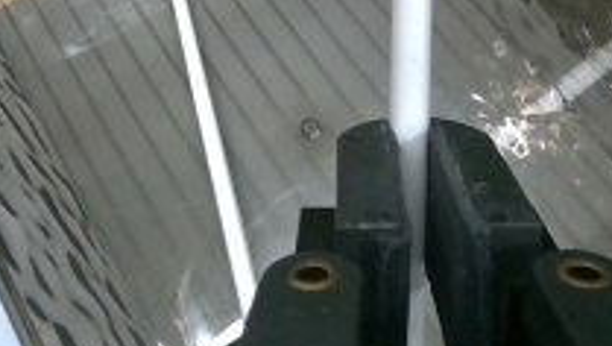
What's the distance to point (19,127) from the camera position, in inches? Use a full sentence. Measured from the camera, point (19,127) is 8.0 in away.
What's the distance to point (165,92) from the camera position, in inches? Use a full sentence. Measured from the camera, point (165,92) is 8.7 in away.
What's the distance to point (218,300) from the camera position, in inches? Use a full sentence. Measured from the camera, point (218,300) is 7.7 in away.
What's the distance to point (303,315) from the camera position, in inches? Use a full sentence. Measured from the camera, point (303,315) is 2.4 in away.
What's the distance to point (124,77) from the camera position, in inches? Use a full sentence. Measured from the camera, point (124,77) is 8.8 in away.
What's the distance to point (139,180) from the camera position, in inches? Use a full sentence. Measured from the camera, point (139,180) is 8.3 in away.
